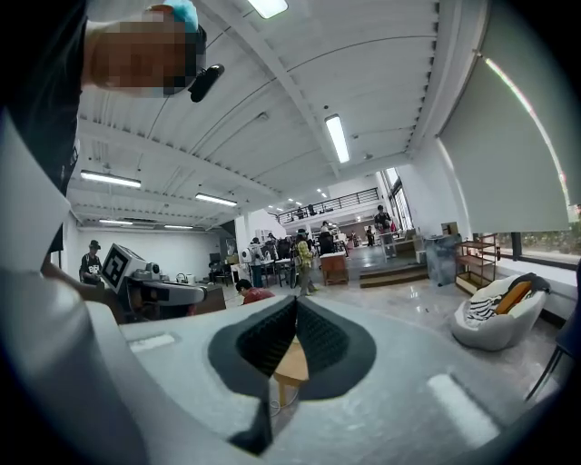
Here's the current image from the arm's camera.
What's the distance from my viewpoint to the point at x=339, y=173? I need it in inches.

It's roughly 141.3 inches from the lens.

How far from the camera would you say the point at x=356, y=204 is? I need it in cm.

That's 458.6 centimeters.

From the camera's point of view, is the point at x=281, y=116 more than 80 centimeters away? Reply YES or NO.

YES.

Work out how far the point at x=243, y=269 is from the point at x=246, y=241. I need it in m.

Close to 1.013 meters.

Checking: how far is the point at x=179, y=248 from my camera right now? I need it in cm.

About 455.2 centimeters from the camera.

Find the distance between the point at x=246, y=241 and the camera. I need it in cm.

It's 480.8 centimeters away.

